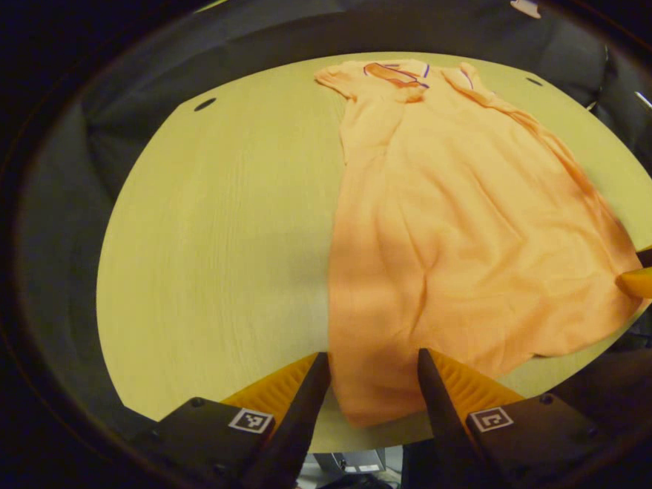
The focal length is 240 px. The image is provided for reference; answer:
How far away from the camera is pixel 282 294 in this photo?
0.174 m

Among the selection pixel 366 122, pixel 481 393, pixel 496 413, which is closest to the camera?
pixel 496 413

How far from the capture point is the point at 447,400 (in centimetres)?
7.1

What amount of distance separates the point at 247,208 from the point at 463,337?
21.8 cm

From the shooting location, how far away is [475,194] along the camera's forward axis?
17.3 cm

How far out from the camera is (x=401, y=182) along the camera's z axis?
0.620 feet

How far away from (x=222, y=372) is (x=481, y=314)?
0.694 ft

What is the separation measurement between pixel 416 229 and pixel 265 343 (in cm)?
15.2

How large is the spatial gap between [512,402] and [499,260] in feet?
0.415

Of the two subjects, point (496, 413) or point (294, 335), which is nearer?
point (496, 413)

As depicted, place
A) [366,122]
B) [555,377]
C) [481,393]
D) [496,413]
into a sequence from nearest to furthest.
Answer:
[496,413] < [481,393] < [555,377] < [366,122]

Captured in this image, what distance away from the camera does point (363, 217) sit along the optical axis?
7.16 inches

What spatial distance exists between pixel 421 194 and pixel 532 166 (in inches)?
6.01

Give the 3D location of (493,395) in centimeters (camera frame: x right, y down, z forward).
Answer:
(7.1, 7.8, 6.5)

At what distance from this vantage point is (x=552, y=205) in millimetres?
153

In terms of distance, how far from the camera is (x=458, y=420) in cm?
5.5

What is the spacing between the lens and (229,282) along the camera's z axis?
18.8cm

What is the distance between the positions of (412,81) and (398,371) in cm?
40.1

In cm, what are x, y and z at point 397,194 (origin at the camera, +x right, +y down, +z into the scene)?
(5.7, -4.8, 18.5)

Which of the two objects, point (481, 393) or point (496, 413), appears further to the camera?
point (481, 393)

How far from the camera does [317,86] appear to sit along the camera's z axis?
0.315 meters

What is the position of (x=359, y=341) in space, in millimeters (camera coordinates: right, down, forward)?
(20, 73, 145)

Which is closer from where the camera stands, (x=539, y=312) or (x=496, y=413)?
(x=496, y=413)
